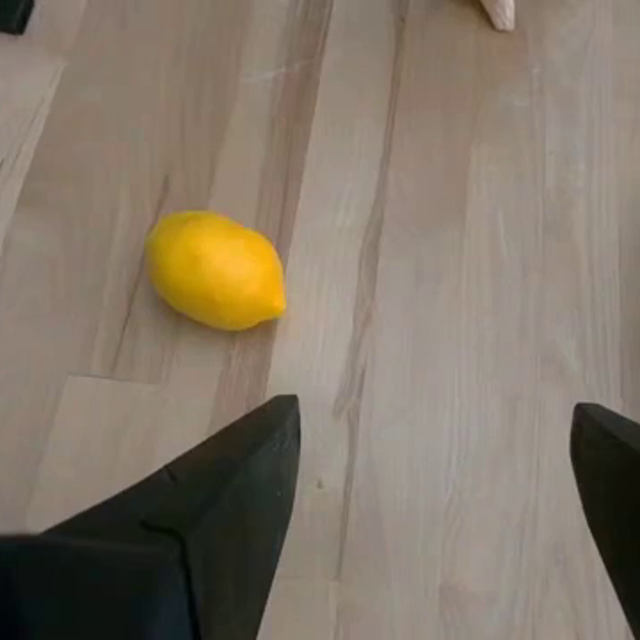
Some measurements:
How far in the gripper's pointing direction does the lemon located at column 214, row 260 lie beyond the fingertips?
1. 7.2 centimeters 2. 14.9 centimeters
2. 14.9 centimeters
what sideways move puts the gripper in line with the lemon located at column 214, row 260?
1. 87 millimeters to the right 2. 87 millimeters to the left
2. 87 millimeters to the left
